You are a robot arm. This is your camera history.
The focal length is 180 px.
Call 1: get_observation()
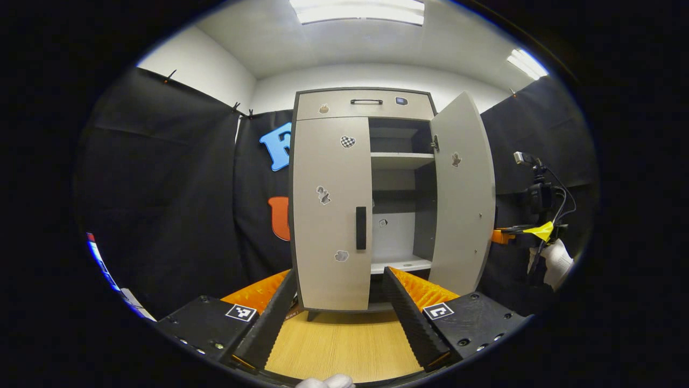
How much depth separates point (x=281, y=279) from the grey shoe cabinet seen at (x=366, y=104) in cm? 41
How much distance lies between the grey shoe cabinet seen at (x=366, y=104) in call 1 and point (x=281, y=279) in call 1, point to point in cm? 63
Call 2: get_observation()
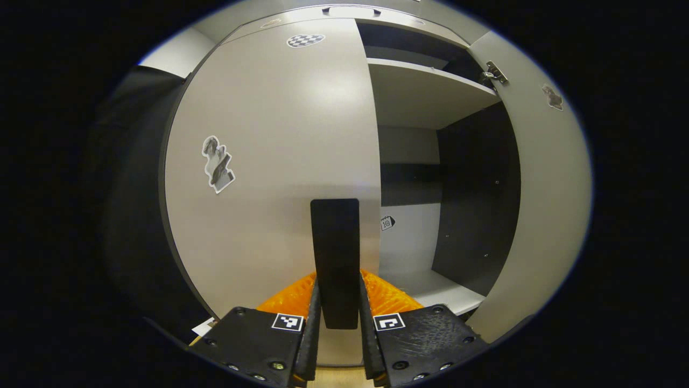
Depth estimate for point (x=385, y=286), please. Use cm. 10
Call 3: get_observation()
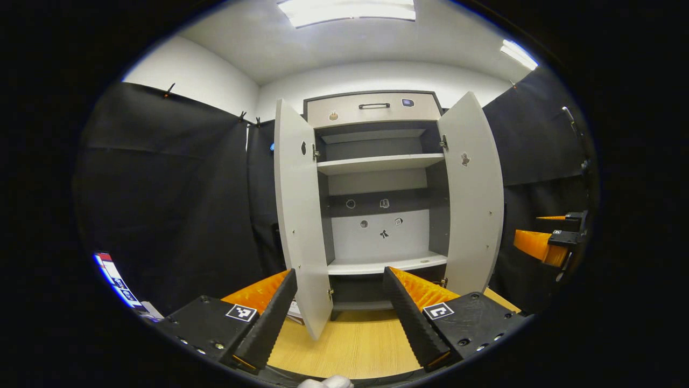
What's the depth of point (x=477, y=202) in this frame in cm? 31
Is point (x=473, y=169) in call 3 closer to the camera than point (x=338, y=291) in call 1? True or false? True
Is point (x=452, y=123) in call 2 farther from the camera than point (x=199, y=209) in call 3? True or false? False
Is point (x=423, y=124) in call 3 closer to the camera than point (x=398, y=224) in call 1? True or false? True
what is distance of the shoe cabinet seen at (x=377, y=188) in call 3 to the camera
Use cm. 75
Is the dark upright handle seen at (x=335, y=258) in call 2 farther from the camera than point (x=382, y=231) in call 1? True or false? False
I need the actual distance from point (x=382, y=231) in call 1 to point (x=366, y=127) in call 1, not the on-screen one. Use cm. 53
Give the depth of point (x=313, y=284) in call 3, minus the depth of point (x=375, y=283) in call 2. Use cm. 30
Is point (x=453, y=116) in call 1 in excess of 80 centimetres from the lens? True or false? False
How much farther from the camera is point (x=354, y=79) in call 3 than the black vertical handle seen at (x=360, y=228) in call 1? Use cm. 80
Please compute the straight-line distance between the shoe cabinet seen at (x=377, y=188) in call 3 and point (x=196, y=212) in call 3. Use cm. 92
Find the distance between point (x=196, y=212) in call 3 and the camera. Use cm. 65
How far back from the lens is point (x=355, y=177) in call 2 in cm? 14
